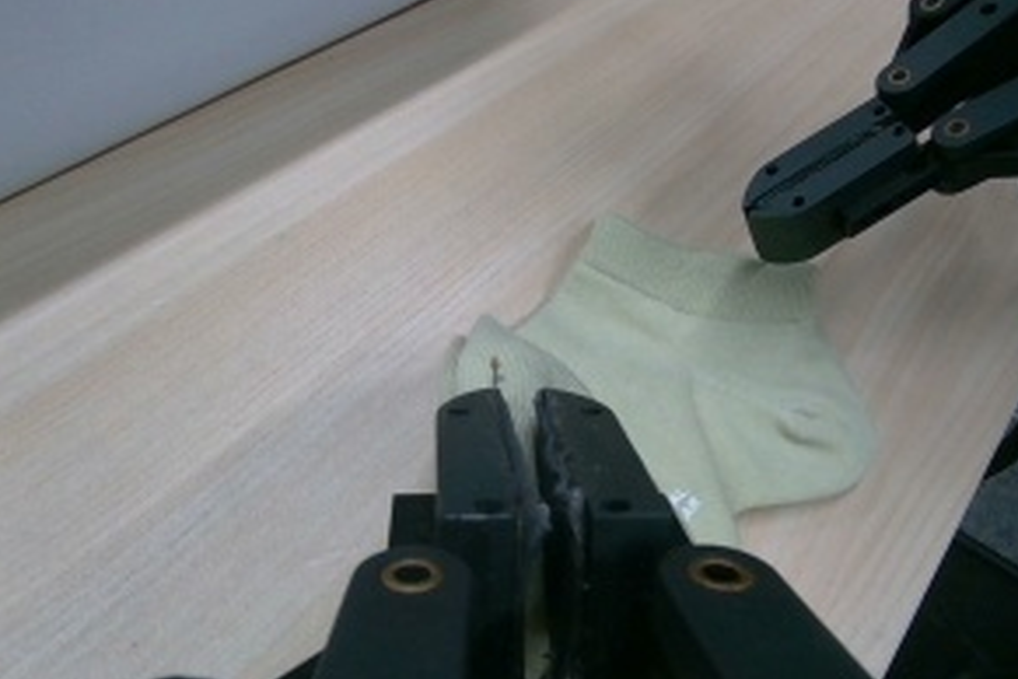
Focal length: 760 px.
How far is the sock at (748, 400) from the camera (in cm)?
21.7
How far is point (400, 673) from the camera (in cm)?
5.8
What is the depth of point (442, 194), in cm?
23.2
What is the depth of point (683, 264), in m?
0.239
